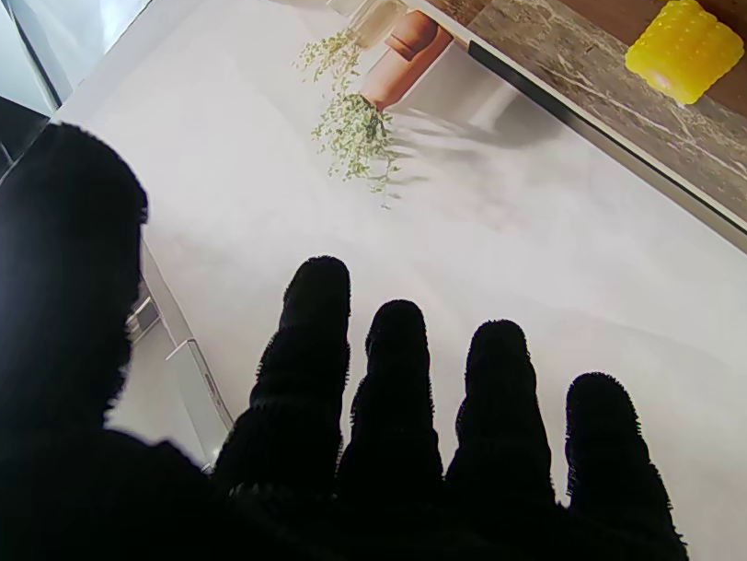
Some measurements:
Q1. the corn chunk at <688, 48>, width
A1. Around 1.7 in, I'd say.

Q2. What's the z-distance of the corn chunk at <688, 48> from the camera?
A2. That's 9.8 in.

